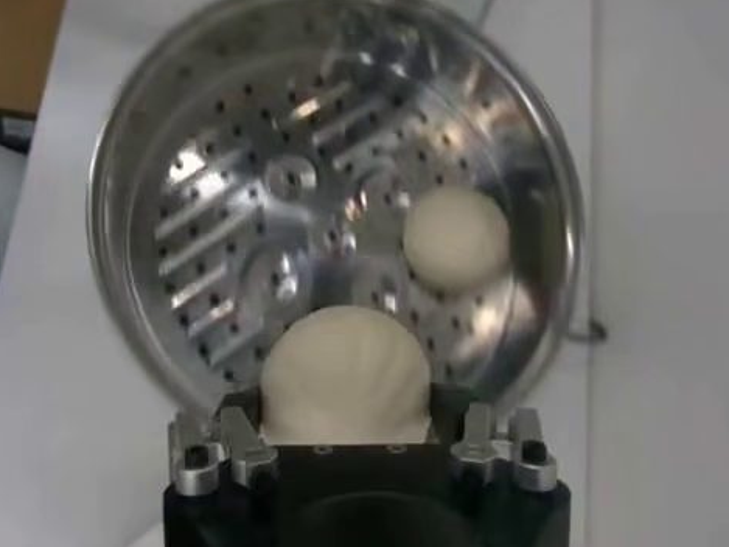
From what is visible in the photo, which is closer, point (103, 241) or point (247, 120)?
point (103, 241)

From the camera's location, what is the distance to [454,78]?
14.47 inches

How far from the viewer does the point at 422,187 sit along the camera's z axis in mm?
376

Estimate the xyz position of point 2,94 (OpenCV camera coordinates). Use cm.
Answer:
(-84.5, -41.9, 112.8)

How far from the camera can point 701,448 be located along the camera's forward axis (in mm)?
550

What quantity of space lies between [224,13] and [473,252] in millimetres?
214

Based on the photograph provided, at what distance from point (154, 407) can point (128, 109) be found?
27.8 cm

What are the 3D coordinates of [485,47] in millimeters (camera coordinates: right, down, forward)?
(78, -146, 338)

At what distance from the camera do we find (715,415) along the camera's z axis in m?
0.56

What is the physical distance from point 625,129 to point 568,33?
0.14 metres

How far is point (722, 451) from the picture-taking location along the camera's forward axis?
555 millimetres

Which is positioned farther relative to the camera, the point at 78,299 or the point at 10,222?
the point at 10,222

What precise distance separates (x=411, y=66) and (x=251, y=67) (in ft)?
0.39

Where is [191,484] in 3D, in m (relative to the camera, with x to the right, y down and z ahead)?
(-0.049, 0.059, 0.140)

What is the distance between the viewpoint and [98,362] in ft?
1.47

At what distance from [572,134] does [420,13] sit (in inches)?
12.95

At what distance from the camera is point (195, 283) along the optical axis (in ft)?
1.12

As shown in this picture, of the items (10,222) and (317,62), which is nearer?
(317,62)

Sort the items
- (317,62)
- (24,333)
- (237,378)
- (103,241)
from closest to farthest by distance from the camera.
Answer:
(103,241)
(237,378)
(317,62)
(24,333)

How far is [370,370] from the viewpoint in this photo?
228mm

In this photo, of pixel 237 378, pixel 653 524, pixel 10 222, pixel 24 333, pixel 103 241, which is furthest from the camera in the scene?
pixel 10 222

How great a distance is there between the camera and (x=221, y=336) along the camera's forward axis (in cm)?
33.8

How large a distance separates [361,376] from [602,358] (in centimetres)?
41.0
